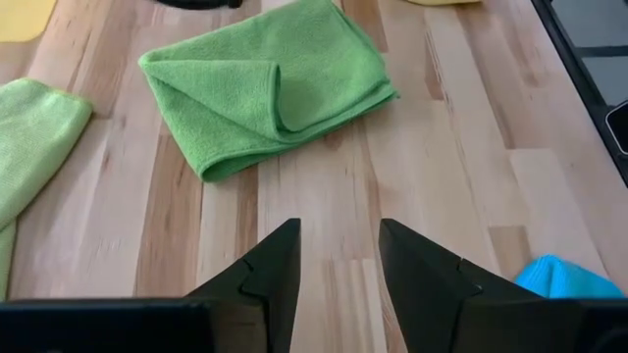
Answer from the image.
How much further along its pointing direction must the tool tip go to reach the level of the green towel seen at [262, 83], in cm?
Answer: 16.4 centimeters.
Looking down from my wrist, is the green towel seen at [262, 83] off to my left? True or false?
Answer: true
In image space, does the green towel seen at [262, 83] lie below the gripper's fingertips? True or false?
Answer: False.
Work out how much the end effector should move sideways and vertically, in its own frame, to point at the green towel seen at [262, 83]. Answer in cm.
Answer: 5.3 centimeters left; 4.1 centimeters up.
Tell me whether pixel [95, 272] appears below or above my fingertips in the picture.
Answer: Below.
